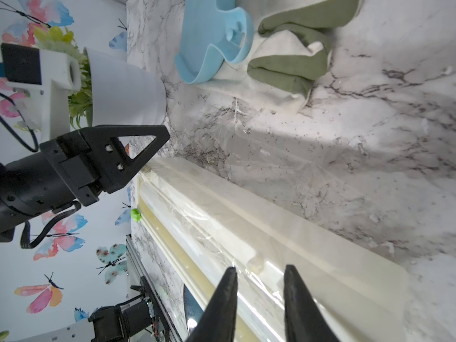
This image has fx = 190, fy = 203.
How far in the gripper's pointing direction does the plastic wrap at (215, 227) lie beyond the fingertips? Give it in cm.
approximately 6.2 cm
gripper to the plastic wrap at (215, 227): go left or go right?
left
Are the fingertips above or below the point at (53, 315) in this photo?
above
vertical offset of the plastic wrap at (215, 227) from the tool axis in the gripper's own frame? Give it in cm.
down 2.5 cm
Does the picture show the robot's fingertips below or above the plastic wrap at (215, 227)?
below
